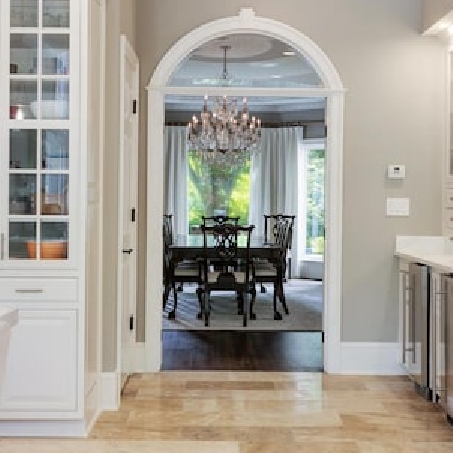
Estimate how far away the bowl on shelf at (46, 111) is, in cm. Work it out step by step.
Edge pixels: (30, 109), (68, 109)
Real size ≈ 19.4 cm
Apparent size = 68 - 30 = 38 px
Focal length ≈ 690 px
Depth = focal length × real size / apparent size = 690 × 19.4 / 38 = 352.3 cm
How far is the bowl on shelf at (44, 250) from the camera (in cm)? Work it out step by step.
Edge pixels: (26, 249), (68, 249)
Real size ≈ 20.9 cm
Apparent size = 68 - 26 = 42 px
Depth = focal length × real size / apparent size = 690 × 20.9 / 42 = 343.4 cm
